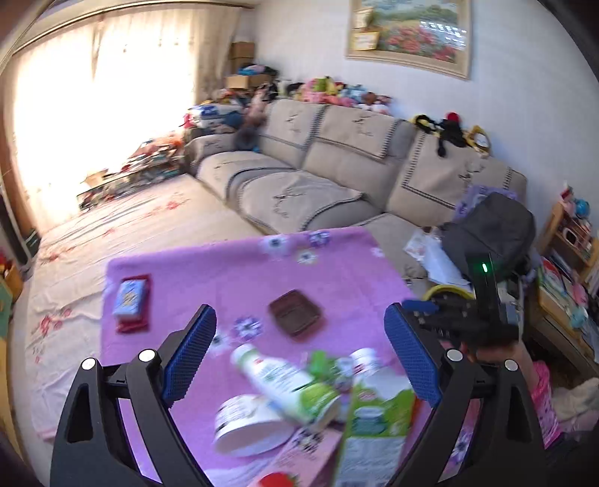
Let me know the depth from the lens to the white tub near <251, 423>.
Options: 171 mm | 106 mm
171 mm
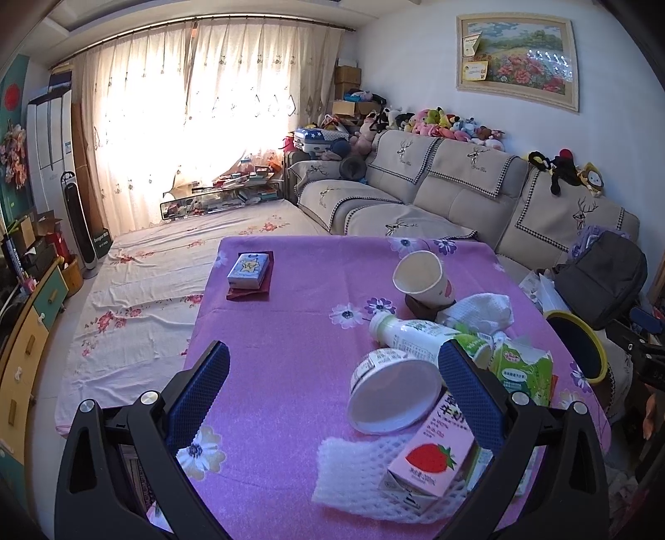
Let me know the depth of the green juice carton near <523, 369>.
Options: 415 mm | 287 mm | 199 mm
199 mm
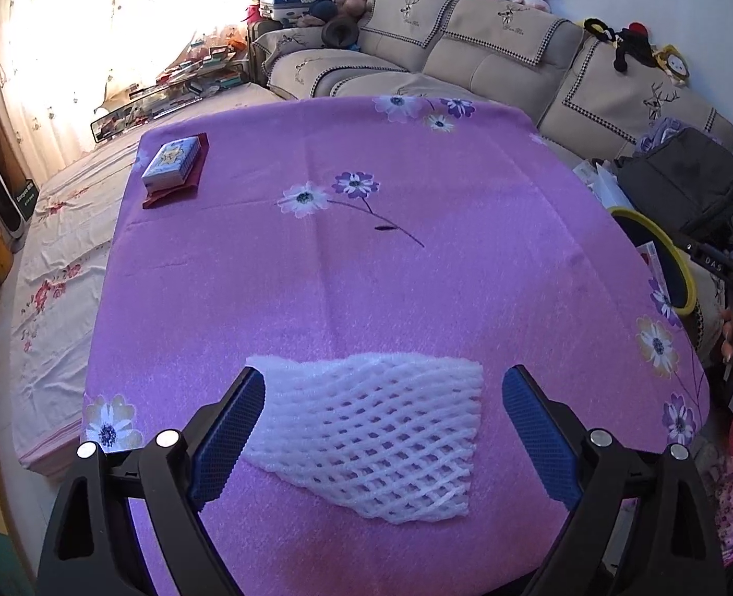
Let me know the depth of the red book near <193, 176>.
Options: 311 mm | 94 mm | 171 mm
311 mm
